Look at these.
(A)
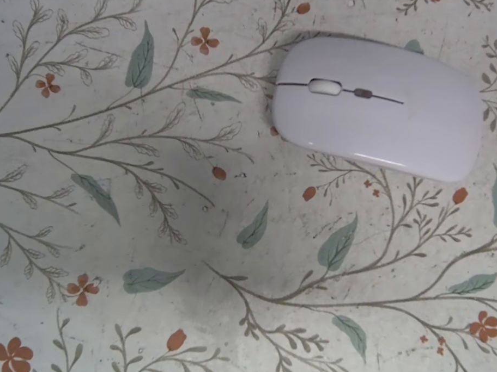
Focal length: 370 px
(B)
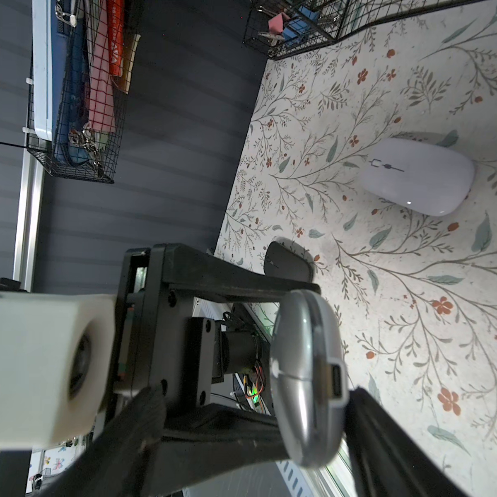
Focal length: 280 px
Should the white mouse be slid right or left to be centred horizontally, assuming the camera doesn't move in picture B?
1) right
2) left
2

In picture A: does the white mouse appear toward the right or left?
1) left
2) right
2

